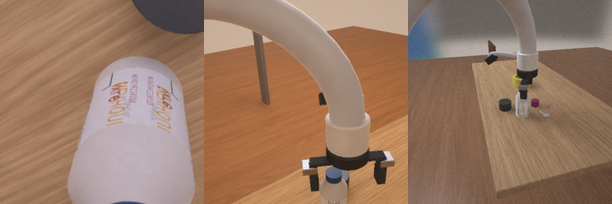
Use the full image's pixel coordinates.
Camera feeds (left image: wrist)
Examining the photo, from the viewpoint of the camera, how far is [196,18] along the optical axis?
158mm

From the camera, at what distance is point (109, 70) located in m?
0.203

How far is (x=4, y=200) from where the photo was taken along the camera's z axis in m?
0.272

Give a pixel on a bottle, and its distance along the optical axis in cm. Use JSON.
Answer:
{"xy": [131, 172], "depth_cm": 13.3}

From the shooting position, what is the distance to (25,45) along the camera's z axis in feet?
0.696
